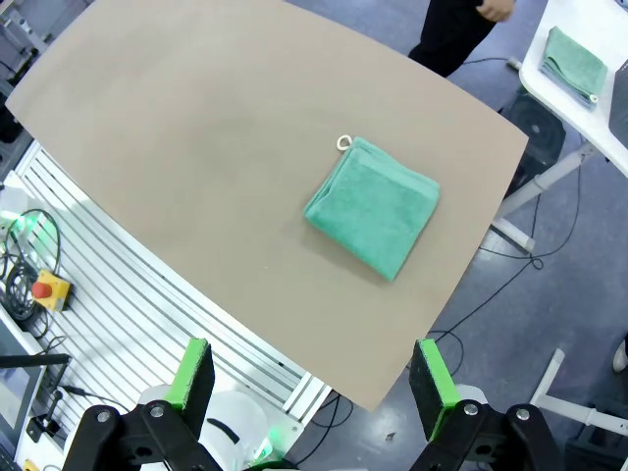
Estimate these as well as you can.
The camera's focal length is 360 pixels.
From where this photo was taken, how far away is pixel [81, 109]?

About 642 millimetres

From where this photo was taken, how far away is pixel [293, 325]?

About 544 millimetres

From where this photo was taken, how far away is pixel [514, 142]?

About 605 millimetres

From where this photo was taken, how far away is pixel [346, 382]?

About 524 millimetres

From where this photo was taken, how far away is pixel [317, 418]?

About 1374 millimetres

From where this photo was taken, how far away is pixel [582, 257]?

About 1433 millimetres

